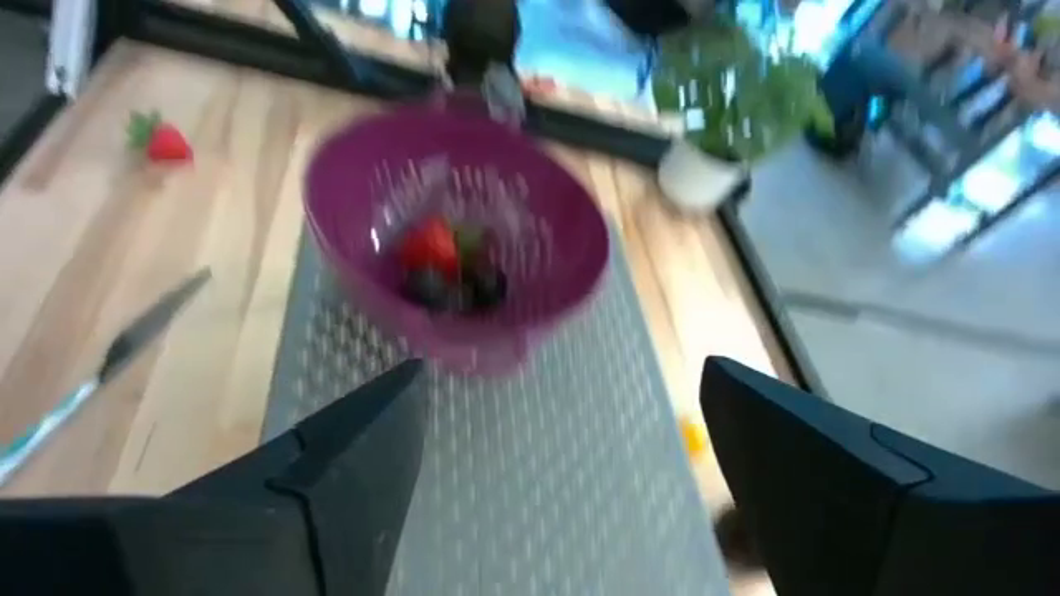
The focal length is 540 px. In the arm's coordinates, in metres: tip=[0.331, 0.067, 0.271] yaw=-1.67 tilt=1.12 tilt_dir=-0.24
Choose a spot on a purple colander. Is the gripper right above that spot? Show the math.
Purple colander: pixel (456, 249)
Going straight down, the gripper lands at: (449, 583)
Error right in the image ≈ -0.018 m
Error up in the image ≈ 0.160 m
Image right, in the arm's axes = (cos(yaw), sin(yaw)) = (cos(-1.67), sin(-1.67)) = (-0.099, -0.995)
Image up, in the arm's axes = (-sin(yaw), cos(yaw)) = (0.995, -0.099)
Move = error right × image right + error up × image up = -0.018 × (-0.099, -0.995) + 0.160 × (0.995, -0.099) = (0.161, 0.002) m
Target = tip + move = (0.331, 0.067) + (0.161, 0.002) = (0.492, 0.069) m
Length of the move = √(0.161² + 0.002²) = 0.161 m
Lined up (within 0.02 m)? 0.161 ≥ 0.02, so no
